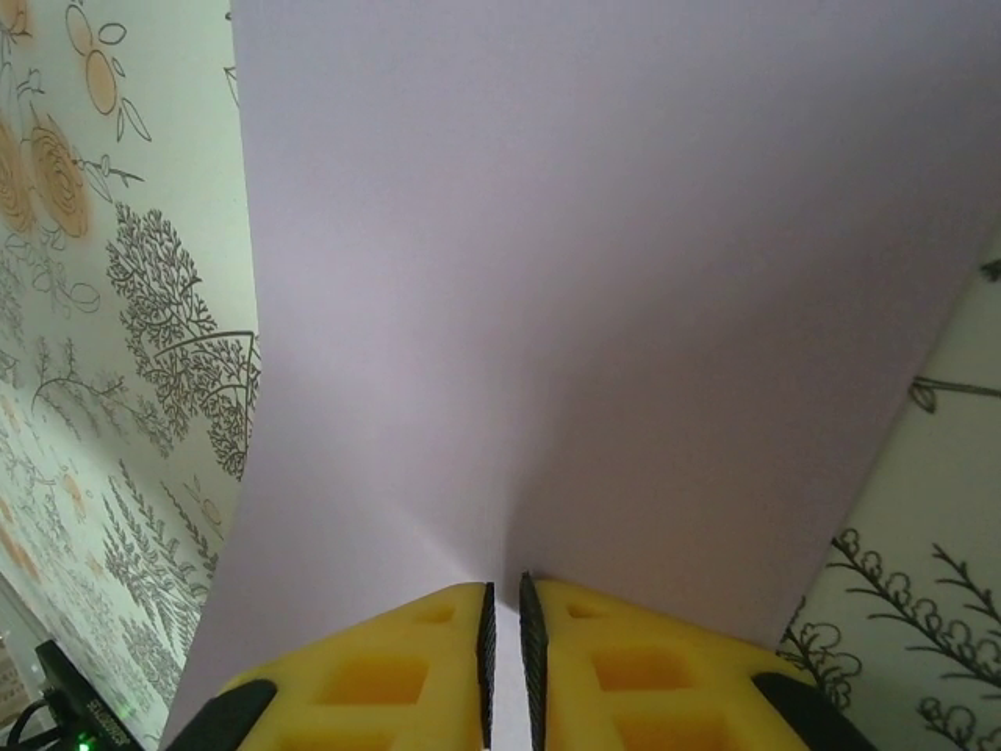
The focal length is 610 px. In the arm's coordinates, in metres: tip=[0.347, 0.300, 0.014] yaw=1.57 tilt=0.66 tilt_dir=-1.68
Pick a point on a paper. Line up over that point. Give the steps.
Paper: pixel (610, 266)
Going straight down, the gripper lands at: (520, 600)
Gap right in the picture ≈ 0.014 m
Gap up in the picture ≈ 0.053 m
Picture right, in the arm's axes = (cos(yaw), sin(yaw)) = (cos(1.57), sin(1.57)) = (0.001, 1.000)
Picture up, in the arm's axes = (-sin(yaw), cos(yaw)) = (-1.000, 0.001)
Move = gap right × picture right + gap up × picture up = 0.014 × (0.001, 1.000) + 0.053 × (-1.000, 0.001) = (-0.053, 0.014) m
Target = tip + move = (0.347, 0.300) + (-0.053, 0.014) = (0.294, 0.314) m
Length of the move = √((-0.053)² + 0.014²) = 0.055 m
Lined up before moving (within 0.02 m)? 0.055 ≥ 0.02, so no
